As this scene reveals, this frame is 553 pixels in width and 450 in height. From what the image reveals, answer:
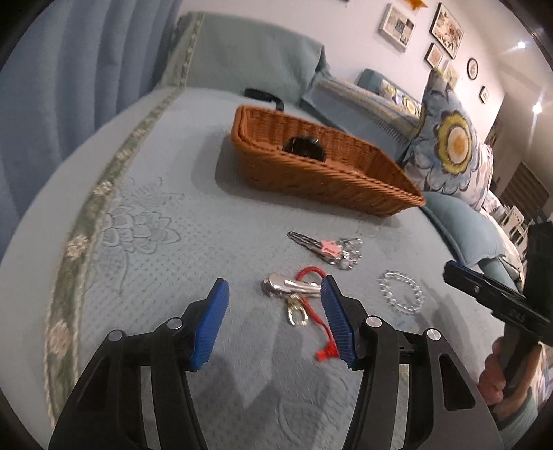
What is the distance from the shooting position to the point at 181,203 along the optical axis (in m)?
0.200

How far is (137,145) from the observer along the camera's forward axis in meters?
0.260

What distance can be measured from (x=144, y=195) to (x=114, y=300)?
120mm

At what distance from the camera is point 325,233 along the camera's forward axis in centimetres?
23.3

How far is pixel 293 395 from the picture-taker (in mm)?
106

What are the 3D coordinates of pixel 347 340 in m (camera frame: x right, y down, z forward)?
(0.028, 0.043, 0.071)

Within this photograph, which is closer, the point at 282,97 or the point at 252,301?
the point at 252,301

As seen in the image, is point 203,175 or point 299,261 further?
point 203,175

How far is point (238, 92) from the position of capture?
34.91 inches

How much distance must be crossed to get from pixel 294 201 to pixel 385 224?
152 mm

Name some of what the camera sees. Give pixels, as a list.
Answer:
- red cord (320,322)

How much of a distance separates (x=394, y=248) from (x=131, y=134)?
46.1 cm

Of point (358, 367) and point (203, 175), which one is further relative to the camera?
point (203, 175)

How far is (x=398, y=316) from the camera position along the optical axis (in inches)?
6.88

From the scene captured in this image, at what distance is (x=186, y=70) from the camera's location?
741mm

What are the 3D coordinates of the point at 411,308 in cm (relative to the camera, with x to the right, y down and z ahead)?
(14.8, 8.7, 18.7)

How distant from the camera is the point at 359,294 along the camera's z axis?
183mm

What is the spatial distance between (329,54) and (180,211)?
1.427 meters
